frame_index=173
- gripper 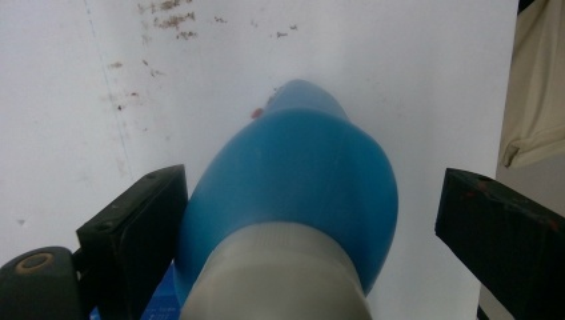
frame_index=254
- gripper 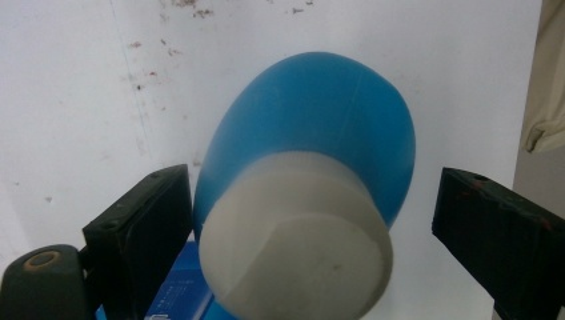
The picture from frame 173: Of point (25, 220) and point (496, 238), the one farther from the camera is point (25, 220).
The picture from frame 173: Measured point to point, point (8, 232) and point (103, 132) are 136 mm apart.
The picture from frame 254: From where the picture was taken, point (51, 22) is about 213 mm away.
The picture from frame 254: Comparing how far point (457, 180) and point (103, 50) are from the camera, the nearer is point (457, 180).
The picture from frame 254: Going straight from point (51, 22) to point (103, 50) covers 41 mm.
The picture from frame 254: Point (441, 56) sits 200 mm from the camera.
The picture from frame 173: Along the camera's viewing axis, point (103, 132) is 224 mm out.
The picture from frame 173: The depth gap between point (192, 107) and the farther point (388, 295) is 42 mm.
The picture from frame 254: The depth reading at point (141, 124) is 234 mm.
